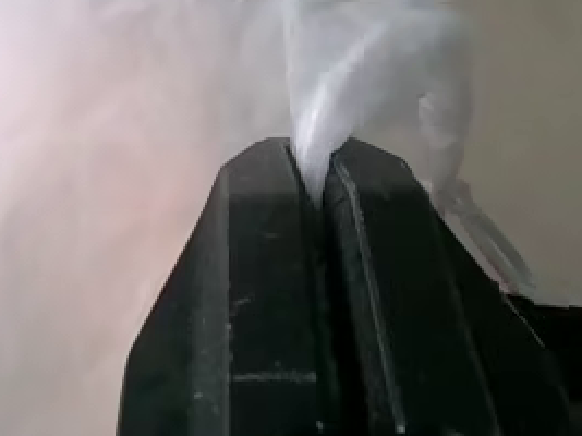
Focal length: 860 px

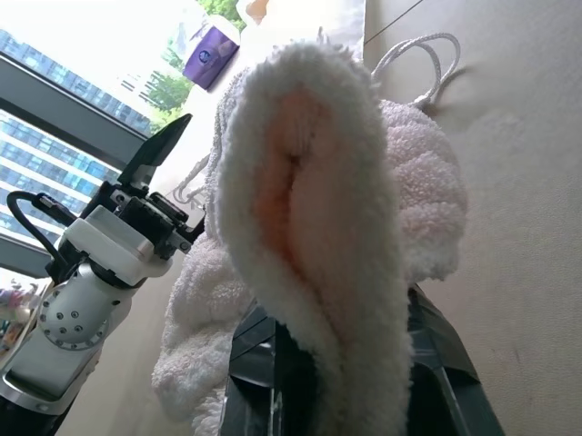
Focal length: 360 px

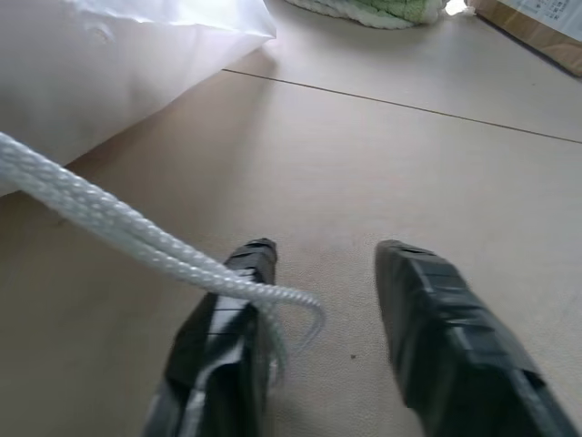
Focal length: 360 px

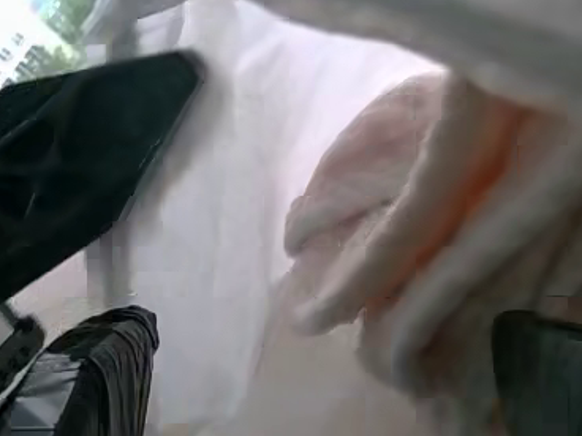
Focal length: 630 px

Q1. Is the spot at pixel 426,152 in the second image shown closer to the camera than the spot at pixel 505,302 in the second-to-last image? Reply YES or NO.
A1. YES

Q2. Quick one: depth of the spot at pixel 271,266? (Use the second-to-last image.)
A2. About 3.3 inches

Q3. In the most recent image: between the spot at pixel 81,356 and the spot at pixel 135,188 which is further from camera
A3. The spot at pixel 135,188

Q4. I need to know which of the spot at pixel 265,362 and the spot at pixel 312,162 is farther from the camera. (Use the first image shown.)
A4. The spot at pixel 312,162

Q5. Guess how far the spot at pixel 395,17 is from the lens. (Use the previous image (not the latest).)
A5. About 11.1 inches

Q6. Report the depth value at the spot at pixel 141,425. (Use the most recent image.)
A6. About 3.4 inches

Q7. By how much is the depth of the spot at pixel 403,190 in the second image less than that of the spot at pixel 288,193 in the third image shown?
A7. 2.4 inches

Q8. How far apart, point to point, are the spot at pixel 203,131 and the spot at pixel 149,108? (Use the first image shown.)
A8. About 0.3 inches

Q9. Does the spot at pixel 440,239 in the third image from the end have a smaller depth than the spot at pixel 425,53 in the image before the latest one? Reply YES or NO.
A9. YES

